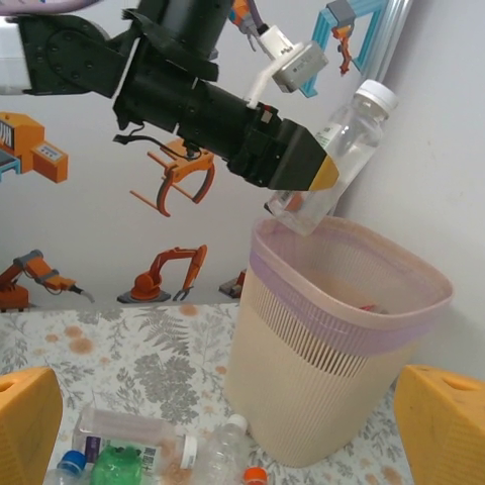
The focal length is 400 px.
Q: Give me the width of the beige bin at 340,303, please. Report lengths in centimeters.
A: Roughly 24cm.
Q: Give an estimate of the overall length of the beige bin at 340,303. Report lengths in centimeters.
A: Roughly 35cm.
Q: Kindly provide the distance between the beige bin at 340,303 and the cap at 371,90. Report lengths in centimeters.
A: Roughly 22cm.
